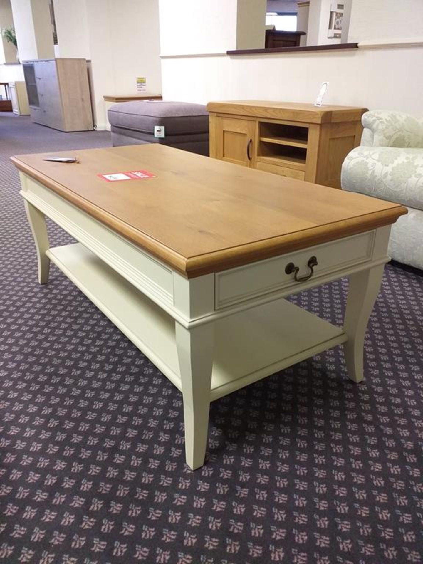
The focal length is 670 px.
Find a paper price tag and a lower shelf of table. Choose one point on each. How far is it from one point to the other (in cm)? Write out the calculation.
Paper price tag: at (127, 176), depth ≈ 208.4 cm
Lower shelf of table: at (234, 333), depth ≈ 190.8 cm
Gap in the image plane ≈ 58.2 cm
Depth gap = 208.4 − 190.8 = 17.6 cm
Total distance = √(gap in the image plane² + depth gap²) = √(58.2² + 17.6²) = 60.8 cm
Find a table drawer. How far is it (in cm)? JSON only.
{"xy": [277, 266], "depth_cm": 155.7}
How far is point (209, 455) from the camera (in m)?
1.704
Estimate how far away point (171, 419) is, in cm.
182.3
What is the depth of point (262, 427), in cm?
179.2
